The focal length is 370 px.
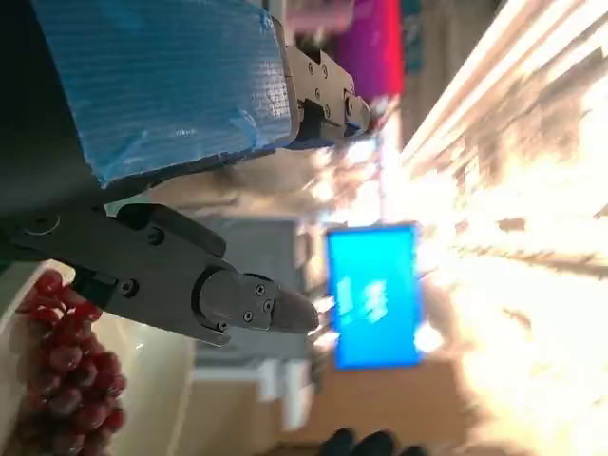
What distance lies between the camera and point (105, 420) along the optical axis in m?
0.264

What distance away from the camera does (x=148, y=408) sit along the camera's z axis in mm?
357

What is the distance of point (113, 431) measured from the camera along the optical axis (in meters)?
0.271

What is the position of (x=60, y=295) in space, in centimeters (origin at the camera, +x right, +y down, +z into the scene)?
(-17.7, 4.8, 26.9)

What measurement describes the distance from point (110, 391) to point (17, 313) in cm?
8.5

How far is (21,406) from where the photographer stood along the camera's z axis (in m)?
0.242

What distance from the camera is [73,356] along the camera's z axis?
25.8 cm

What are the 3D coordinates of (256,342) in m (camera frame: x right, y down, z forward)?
(-0.129, 0.309, 1.028)

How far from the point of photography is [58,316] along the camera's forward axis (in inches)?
10.68

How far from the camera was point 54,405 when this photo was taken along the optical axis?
0.248m

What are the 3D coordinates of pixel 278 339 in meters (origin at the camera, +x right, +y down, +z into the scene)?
(-0.065, 0.298, 1.015)

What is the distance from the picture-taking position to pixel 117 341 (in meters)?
0.354

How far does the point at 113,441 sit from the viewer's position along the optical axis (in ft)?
1.104

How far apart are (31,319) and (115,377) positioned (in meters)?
0.072

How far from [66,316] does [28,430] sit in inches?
2.95

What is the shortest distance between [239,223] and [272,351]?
394 millimetres

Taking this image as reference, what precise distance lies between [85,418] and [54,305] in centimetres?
8.2

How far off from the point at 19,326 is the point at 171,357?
0.161 metres
